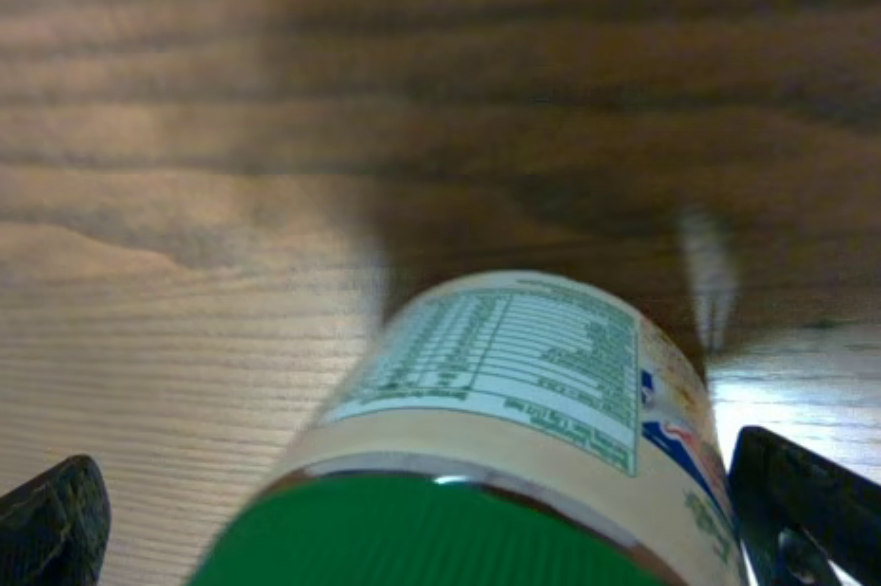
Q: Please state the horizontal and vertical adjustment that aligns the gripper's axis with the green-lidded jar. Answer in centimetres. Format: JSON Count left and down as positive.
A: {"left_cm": -1.0, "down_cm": -2.6}
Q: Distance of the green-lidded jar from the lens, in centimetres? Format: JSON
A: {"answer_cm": 6.2}
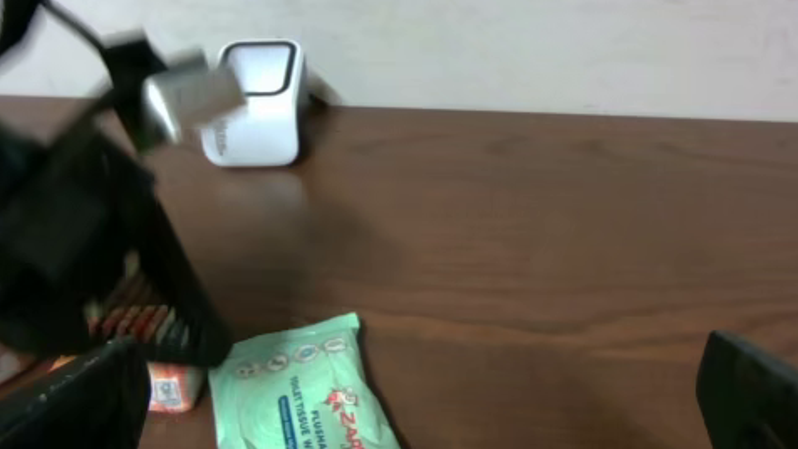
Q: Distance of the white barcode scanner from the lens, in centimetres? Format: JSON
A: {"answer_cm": 48.6}
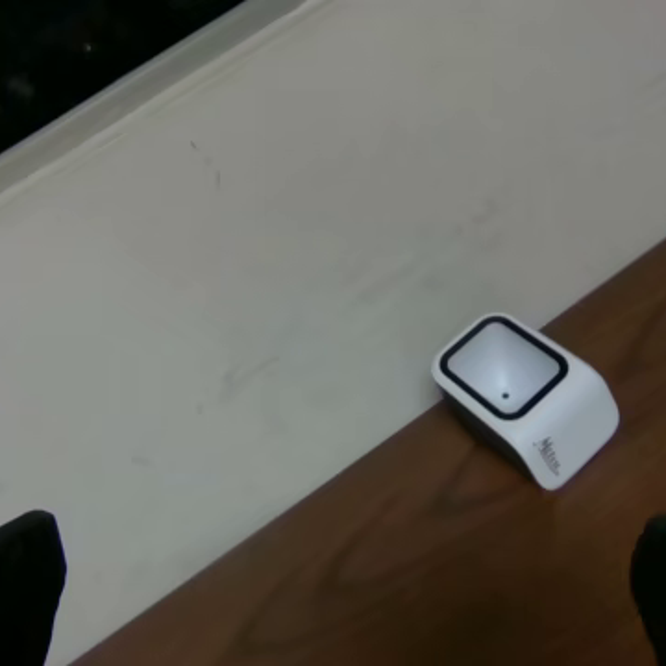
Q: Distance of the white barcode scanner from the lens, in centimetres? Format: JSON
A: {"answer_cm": 44.8}
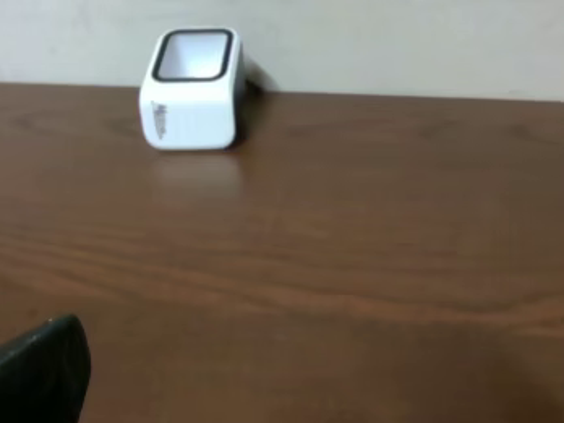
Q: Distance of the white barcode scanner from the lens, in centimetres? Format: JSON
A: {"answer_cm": 47.8}
